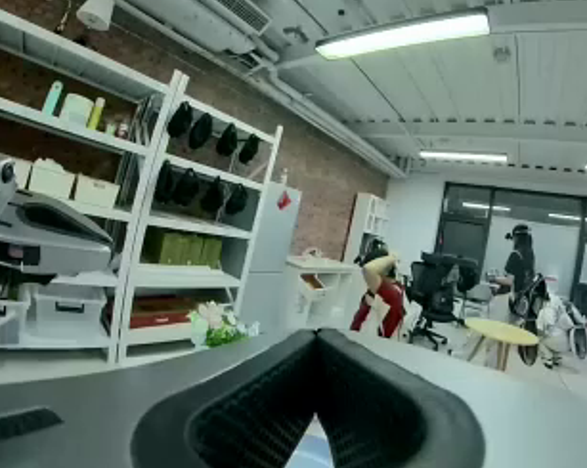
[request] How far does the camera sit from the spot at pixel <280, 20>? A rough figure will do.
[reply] 2.2 meters.
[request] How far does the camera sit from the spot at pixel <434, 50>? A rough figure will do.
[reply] 2.0 meters.
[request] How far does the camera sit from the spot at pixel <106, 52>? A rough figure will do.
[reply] 1.8 meters.
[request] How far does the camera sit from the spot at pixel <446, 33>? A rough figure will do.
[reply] 1.3 meters.
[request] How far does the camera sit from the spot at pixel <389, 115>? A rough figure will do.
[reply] 3.7 meters.
